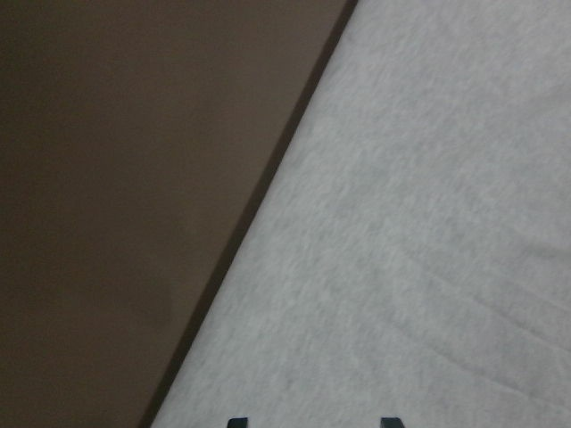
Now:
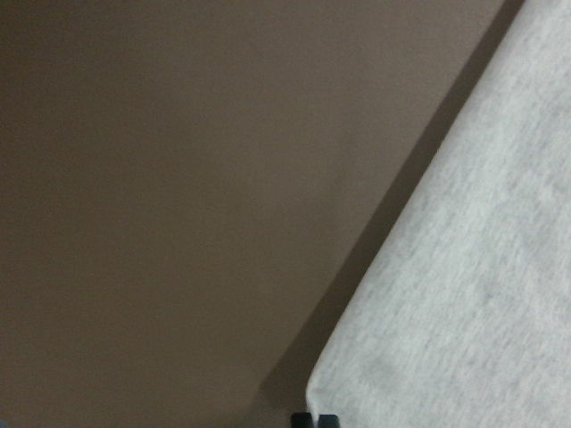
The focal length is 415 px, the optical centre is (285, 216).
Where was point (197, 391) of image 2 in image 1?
out of view
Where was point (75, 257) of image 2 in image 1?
out of view
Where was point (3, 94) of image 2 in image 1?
out of view
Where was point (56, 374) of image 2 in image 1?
out of view
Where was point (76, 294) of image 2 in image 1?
out of view
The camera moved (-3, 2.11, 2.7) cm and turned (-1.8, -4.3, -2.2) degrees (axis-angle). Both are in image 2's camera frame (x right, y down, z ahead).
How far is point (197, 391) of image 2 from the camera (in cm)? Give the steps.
Match in image 1: out of view, so can't triangulate
Depth ≈ 15.6 cm
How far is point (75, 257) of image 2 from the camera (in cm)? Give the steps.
Match in image 1: out of view, so can't triangulate
Depth ≈ 14.2 cm
